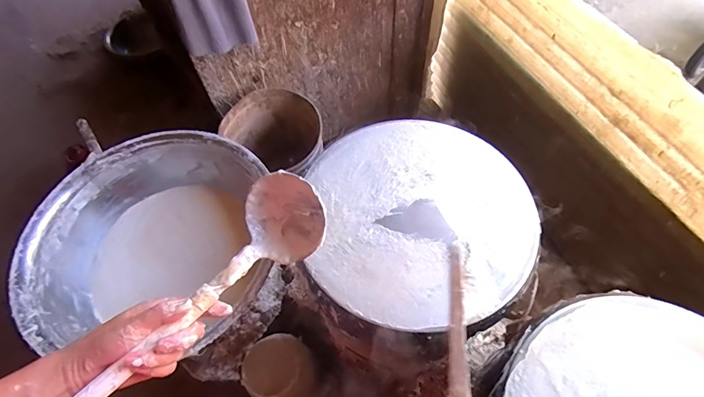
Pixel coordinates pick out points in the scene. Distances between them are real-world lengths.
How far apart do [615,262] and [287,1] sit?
1.22 m

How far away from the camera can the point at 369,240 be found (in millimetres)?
605

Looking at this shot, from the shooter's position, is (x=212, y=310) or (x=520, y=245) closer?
(x=212, y=310)

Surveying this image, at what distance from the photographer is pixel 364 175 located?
67.4 cm

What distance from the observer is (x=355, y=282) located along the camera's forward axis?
57.3cm

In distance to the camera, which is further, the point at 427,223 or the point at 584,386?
the point at 427,223

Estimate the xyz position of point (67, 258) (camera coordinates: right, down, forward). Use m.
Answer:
(-0.643, 0.136, 0.903)

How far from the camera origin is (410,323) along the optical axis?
54.2 cm

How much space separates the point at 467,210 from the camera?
62.7 cm

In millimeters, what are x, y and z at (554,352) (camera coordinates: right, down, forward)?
(265, 202, 523)

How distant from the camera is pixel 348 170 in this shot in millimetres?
685

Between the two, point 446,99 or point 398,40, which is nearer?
point 398,40

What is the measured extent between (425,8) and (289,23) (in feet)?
1.67

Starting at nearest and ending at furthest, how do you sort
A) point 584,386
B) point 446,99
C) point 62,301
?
point 584,386 → point 62,301 → point 446,99

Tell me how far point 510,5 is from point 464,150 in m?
0.79

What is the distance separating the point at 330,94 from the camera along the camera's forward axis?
1515 millimetres

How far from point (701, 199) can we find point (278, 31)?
1.19 metres

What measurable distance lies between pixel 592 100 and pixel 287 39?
0.90m

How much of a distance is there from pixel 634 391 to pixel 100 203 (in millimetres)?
1103

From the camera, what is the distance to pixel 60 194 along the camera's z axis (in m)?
0.91

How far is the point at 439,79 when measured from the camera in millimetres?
1873

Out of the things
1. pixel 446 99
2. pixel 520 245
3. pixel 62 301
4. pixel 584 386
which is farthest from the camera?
pixel 446 99

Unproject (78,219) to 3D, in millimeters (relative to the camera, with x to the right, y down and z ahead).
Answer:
(-642, 48, 938)
